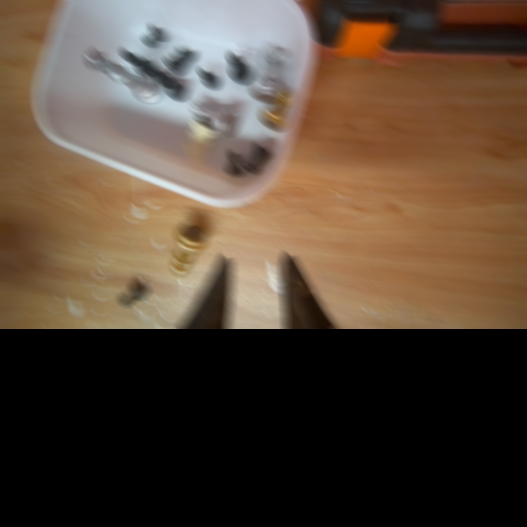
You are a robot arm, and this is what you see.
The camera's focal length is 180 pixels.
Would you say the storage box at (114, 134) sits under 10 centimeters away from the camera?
Nope

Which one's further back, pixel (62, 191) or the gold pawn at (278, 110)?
Pixel (62, 191)

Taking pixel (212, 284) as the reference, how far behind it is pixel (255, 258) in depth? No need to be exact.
12 centimeters

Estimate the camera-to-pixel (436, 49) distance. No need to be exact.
15 centimeters

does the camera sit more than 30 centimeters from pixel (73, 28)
Nope

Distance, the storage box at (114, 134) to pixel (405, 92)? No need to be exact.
33 centimeters

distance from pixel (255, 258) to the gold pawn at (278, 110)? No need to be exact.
15 centimeters

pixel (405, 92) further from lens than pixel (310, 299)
Yep

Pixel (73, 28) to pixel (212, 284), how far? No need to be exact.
27 centimeters

